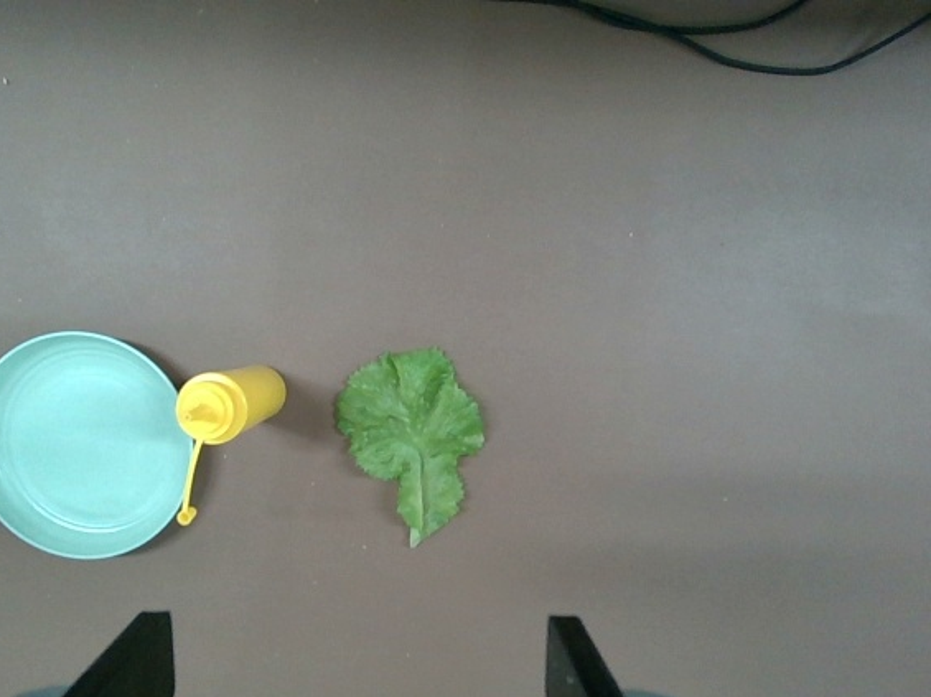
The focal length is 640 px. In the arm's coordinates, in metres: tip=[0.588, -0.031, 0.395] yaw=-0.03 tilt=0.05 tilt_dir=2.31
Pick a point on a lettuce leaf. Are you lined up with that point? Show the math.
Lettuce leaf: at (411, 421)
Going straight down, the gripper lands at: (407, 432)
Offset right in the image: about 0.003 m
Offset up in the image: about 0.009 m
Image right, in the arm's axes = (cos(yaw), sin(yaw)) = (cos(-0.03), sin(-0.03)) = (1.000, -0.030)
Image up, in the arm's axes = (-sin(yaw), cos(yaw)) = (0.030, 1.000)
Move = offset right * image right + offset up * image up = 0.003 * (1.000, -0.030) + 0.009 * (0.030, 1.000) = (0.003, 0.009) m
Goal = tip + move = (0.588, -0.031) + (0.003, 0.009) = (0.591, -0.022) m
Length of the move = sqrt(0.003^2 + 0.009^2) = 0.009 m
Lined up (within 0.02 m)? 0.009 < 0.02, so yes
